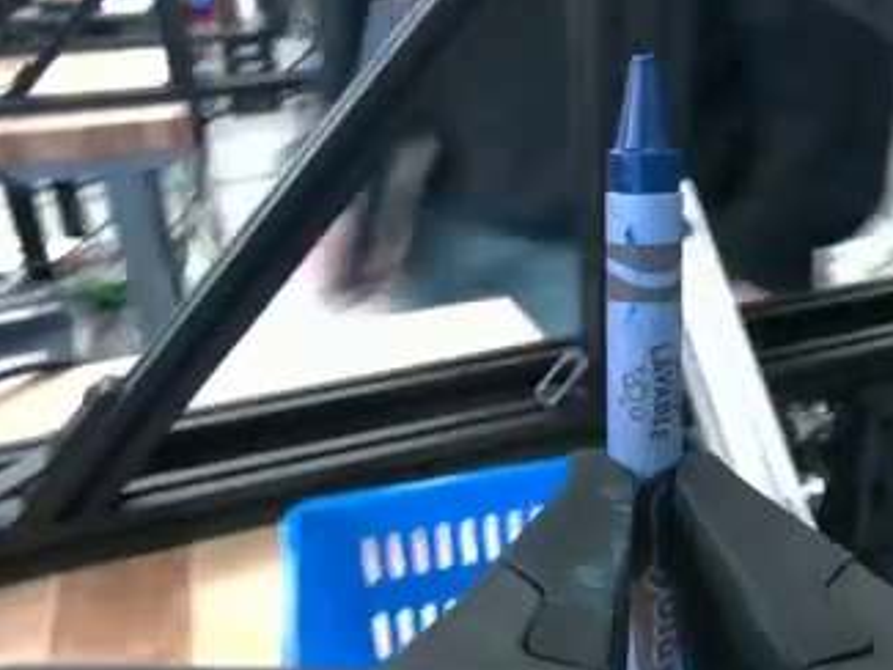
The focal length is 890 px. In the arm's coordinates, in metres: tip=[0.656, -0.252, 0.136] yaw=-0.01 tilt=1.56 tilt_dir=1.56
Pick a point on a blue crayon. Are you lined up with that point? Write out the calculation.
Blue crayon: at (638, 281)
Spot straight below the gripper: (654, 497)
Gap right in the picture ≈ -0.001 m
Gap up in the picture ≈ -0.003 m
Picture right, in the arm's axes = (cos(yaw), sin(yaw)) = (cos(-0.01), sin(-0.01)) = (1.000, -0.010)
Picture up, in the arm's axes = (-sin(yaw), cos(yaw)) = (0.010, 1.000)
Move = gap right · picture right + gap up · picture up = -0.001 · (1.000, -0.010) + (-0.003) · (0.010, 1.000) = (-0.001, -0.003) m
New position = tip + move = (0.656, -0.252) + (-0.001, -0.003) = (0.655, -0.255) m
Length of the move = √((-0.001)² + (-0.003)²) = 0.003 m
Lined up (within 0.02 m)? 0.003 < 0.02, so yes
